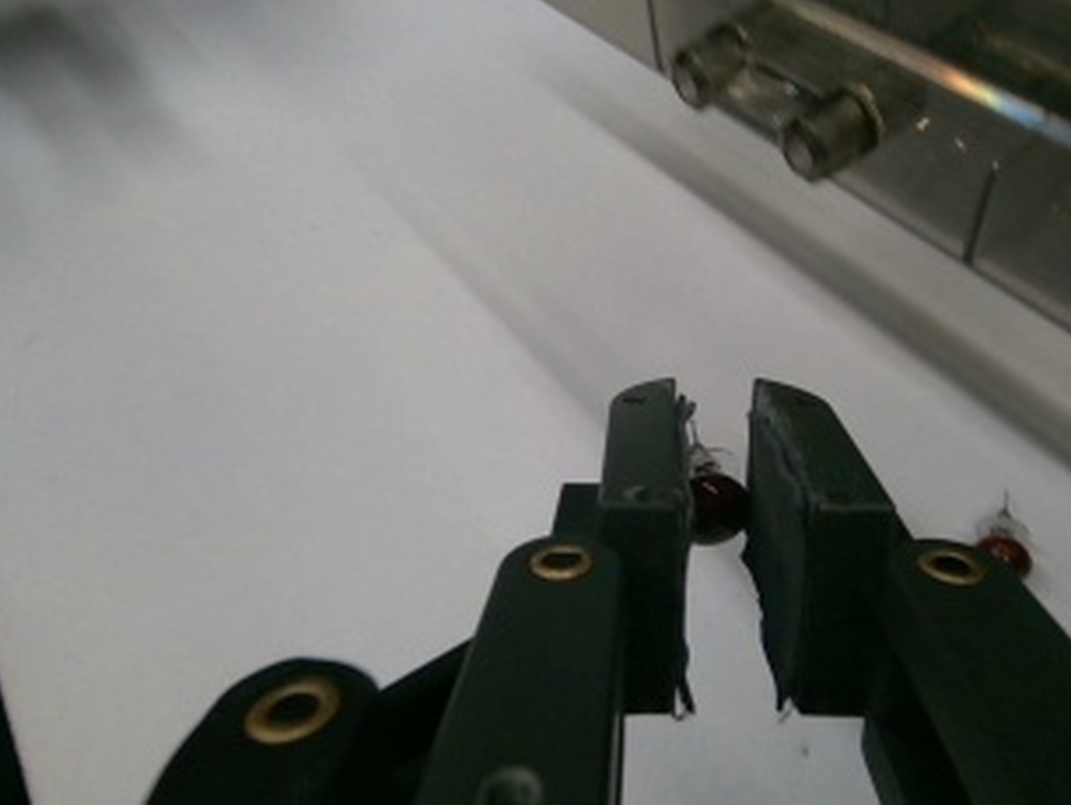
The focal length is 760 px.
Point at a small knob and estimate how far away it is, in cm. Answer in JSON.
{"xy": [831, 131], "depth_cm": 10.7}
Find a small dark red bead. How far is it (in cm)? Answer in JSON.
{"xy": [722, 498], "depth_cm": 9.3}
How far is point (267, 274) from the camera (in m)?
0.234
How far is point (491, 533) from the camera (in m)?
0.175
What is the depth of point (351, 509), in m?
0.184
